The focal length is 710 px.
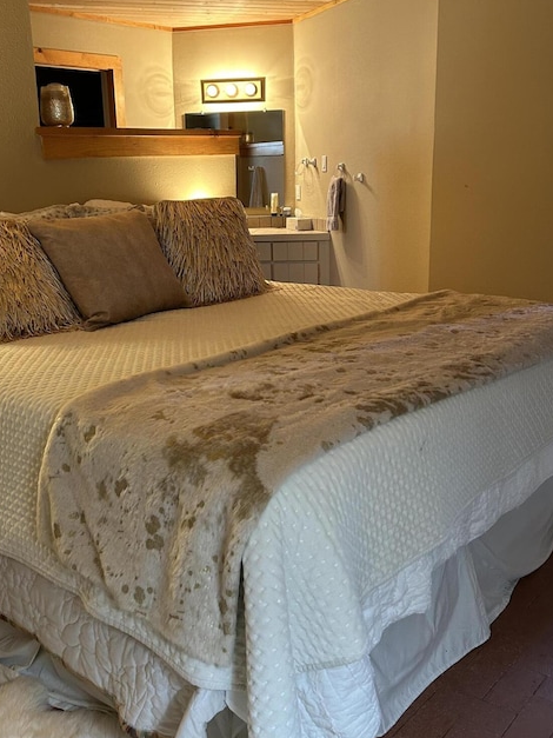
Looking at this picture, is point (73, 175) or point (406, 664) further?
point (73, 175)

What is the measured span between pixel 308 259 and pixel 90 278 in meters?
2.34

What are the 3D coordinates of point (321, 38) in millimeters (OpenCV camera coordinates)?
(314, -2298, 4908)

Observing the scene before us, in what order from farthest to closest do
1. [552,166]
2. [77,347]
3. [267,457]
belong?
[552,166] > [77,347] > [267,457]

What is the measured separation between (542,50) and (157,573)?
3.51 m

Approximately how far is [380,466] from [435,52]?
11.2ft

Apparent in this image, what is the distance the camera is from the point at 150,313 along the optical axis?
240 centimetres

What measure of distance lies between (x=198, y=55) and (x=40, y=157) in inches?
106

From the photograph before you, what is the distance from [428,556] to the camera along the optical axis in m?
1.50

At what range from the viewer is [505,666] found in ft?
6.03

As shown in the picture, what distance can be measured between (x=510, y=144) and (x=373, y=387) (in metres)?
2.88

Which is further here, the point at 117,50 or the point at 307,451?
the point at 117,50

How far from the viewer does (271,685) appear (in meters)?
1.14

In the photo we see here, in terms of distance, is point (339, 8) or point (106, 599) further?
point (339, 8)

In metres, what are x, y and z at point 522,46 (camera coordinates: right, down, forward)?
(1.29, -1.69, 3.74)

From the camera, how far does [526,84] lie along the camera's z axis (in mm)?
3767

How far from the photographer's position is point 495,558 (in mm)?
2049

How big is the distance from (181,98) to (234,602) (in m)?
4.82

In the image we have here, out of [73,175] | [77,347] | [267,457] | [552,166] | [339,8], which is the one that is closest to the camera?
[267,457]

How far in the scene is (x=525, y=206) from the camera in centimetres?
391

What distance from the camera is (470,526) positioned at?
1679 millimetres

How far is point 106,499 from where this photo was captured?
4.41 feet

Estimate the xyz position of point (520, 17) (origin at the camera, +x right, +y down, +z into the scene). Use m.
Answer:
(1.27, -1.83, 3.71)
